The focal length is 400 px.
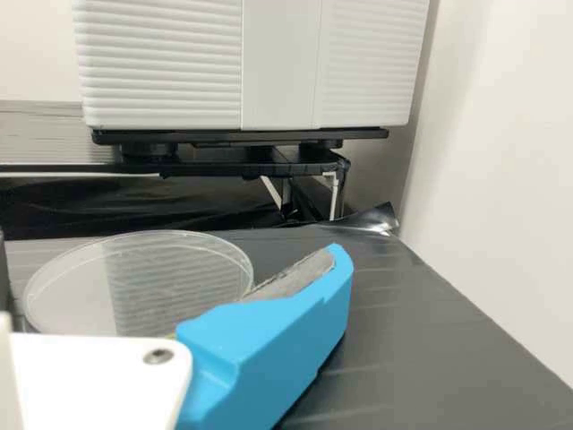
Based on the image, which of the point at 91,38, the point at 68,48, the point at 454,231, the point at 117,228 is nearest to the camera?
the point at 91,38

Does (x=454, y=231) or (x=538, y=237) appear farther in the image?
(x=454, y=231)

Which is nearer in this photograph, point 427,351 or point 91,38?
point 427,351

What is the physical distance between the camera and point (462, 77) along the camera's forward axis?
39.1 cm

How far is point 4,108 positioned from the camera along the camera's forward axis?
2.632ft

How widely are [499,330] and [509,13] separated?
0.961 ft

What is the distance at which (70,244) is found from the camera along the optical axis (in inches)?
8.79

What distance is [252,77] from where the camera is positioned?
361mm

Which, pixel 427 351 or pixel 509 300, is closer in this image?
pixel 427 351

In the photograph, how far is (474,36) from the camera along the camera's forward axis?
1.224 ft

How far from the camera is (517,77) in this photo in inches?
13.07

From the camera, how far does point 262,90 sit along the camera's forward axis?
1.210 ft

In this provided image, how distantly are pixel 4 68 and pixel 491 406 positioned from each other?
126.4 cm

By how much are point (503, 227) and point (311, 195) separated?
11.09 inches

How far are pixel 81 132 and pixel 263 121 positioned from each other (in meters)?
0.34

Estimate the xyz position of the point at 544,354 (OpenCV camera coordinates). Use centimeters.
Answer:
(20.9, 11.3, 32.7)

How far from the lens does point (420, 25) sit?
411 mm

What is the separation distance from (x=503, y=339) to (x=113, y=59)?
319 millimetres

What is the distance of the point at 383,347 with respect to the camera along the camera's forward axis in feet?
0.48

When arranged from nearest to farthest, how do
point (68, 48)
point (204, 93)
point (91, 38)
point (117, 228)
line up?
point (91, 38), point (204, 93), point (117, 228), point (68, 48)

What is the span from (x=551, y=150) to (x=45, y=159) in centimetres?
45.6

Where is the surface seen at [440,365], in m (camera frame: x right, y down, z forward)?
(0.052, 0.051, 0.137)

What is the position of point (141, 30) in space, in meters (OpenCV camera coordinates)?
(-0.112, -0.143, 0.317)
